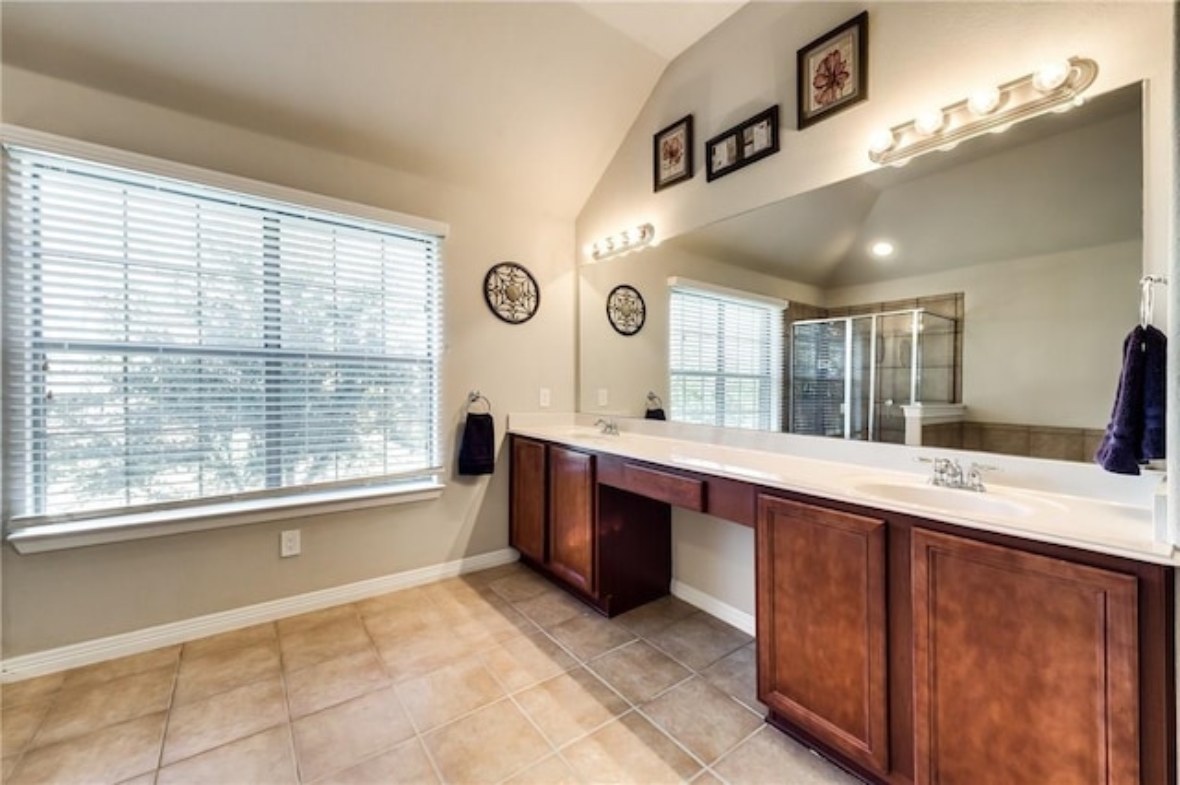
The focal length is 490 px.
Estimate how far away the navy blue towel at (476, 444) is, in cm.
287.7
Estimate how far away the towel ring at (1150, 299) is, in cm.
123.5
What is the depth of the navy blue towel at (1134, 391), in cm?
114.6
